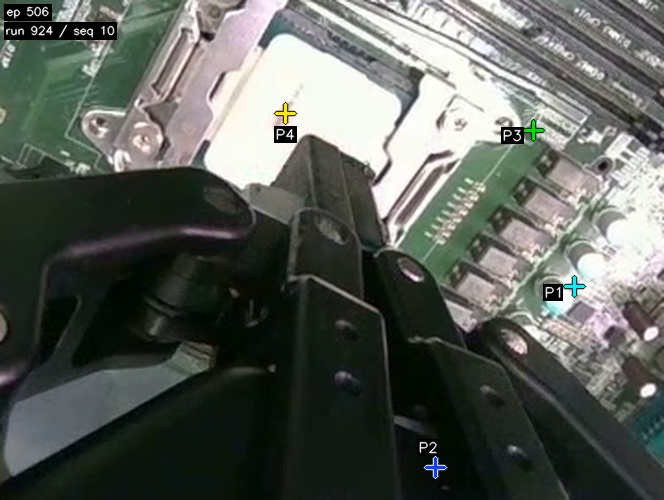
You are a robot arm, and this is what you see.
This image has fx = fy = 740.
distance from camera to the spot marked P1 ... 232mm
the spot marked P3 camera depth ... 206mm
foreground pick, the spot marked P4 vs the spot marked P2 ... The spot marked P2
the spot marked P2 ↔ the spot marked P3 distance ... 136mm
